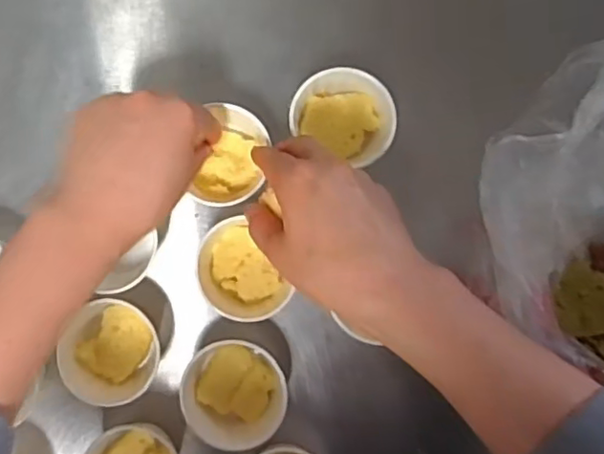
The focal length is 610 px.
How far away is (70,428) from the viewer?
0.43 m

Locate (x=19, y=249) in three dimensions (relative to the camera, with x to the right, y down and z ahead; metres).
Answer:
(-0.138, 0.011, 0.281)

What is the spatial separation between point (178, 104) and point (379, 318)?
0.15 meters

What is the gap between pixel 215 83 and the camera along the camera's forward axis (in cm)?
42.4

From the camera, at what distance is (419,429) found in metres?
0.45

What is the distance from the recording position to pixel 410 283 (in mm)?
305

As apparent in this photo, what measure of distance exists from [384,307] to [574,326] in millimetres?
194

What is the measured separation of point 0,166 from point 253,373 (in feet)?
0.78

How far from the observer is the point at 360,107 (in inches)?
16.76

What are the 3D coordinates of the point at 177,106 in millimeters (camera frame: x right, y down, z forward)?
(-69, -66, 319)

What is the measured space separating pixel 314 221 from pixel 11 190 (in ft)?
0.81

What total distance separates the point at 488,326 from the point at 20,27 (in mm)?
379

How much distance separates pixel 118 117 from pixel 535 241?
0.23m

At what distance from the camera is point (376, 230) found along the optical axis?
31.6 centimetres

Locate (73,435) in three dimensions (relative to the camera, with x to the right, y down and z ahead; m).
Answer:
(-0.166, 0.148, 0.433)

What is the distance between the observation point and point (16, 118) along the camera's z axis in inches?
16.69

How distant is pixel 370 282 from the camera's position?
0.30 meters

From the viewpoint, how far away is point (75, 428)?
1.424 feet
